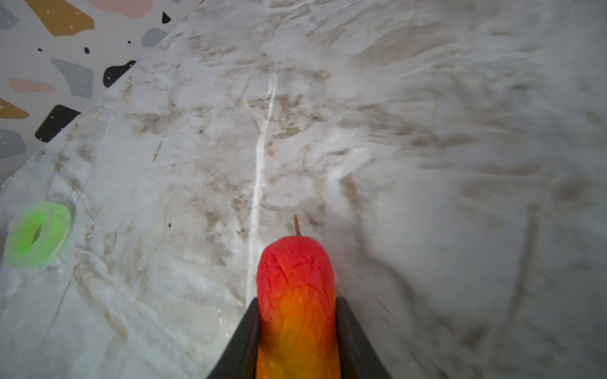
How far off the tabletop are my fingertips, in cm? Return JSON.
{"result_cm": 2.2}
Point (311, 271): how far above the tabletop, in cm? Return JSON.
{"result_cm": 3.7}
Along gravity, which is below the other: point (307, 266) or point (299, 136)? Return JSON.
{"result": "point (299, 136)"}
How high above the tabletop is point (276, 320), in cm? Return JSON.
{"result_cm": 4.2}
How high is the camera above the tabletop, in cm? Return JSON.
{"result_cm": 12.4}
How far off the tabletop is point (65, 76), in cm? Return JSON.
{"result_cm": 0.0}
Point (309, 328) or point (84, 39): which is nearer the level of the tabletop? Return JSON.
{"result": "point (84, 39)"}
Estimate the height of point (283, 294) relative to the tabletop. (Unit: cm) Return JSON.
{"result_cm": 4.2}
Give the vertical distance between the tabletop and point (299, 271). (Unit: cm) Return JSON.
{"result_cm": 4.0}
